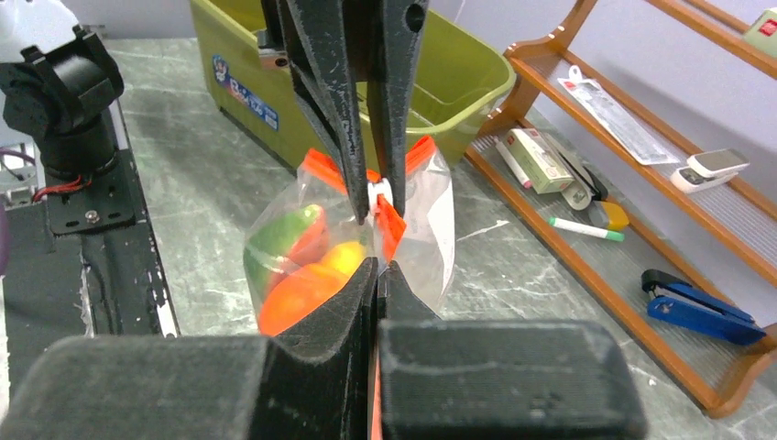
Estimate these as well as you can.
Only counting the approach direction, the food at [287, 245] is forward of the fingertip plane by 3.8 centimeters.
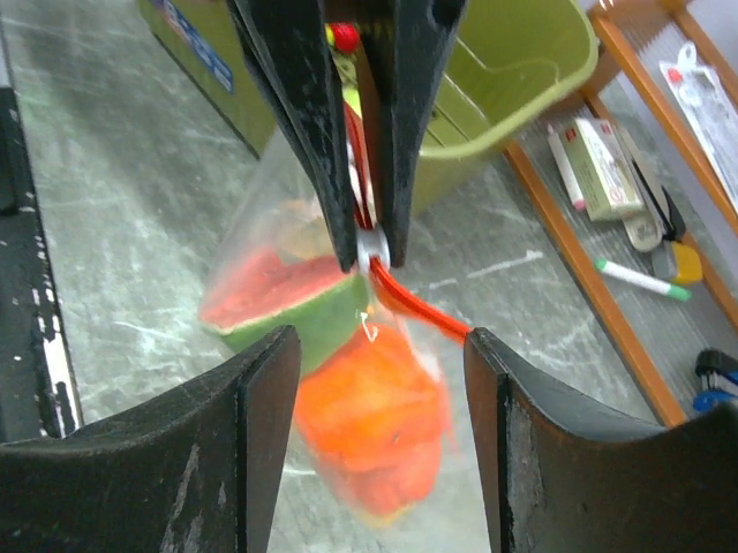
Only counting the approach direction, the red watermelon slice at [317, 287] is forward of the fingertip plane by 3.0 centimeters.
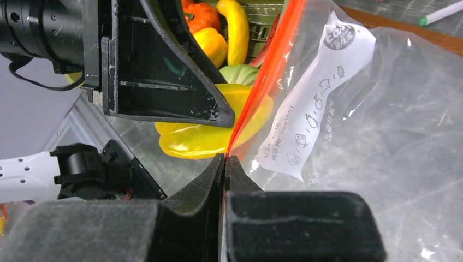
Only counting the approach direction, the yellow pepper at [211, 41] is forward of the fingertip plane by 28.0 centimeters.
